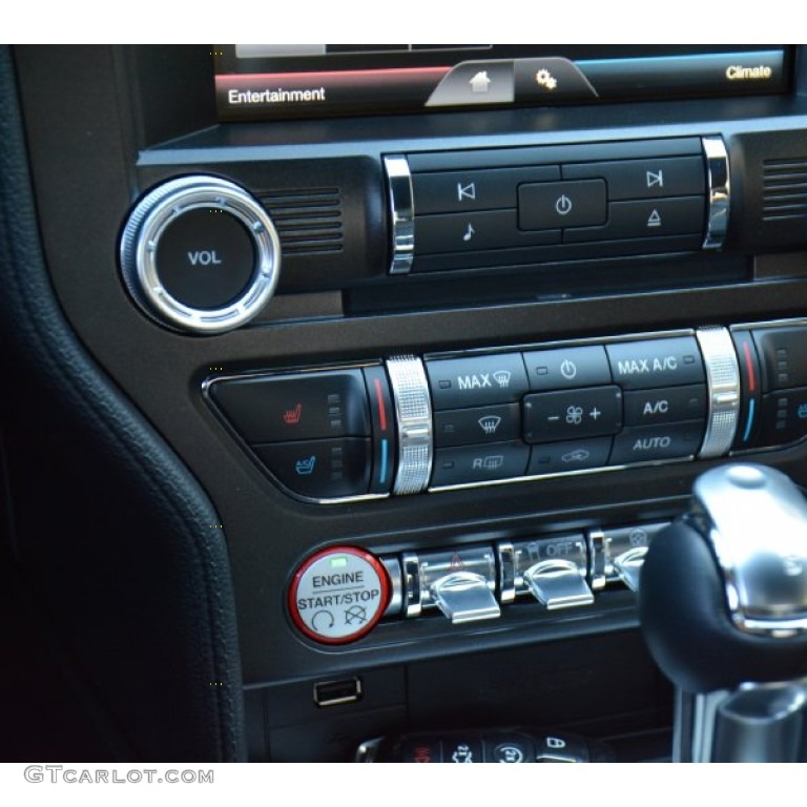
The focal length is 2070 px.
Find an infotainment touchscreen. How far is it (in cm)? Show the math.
Location: (481, 76)
Opposite edges: (219, 84), (787, 67)
Apparent size = √((787 − 219)² + (84 − 67)²) = 568 px
Actual size ≈ 18.9 cm
Depth = focal length × actual size ÷ apparent size = 2070 × 18.9 ÷ 568 = 68.9 cm
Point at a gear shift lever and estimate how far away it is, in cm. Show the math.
Location: (749, 615)
Opposite edges: (738, 761), (760, 466)
Apparent size = √((760 − 738)² + (761 − 466)²) = 296 px
Actual size ≈ 8.6 cm
Depth = focal length × actual size ÷ apparent size = 2070 × 8.6 ÷ 296 = 60.1 cm
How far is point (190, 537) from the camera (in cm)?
68.1
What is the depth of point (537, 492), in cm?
72.4
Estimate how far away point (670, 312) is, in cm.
71.9
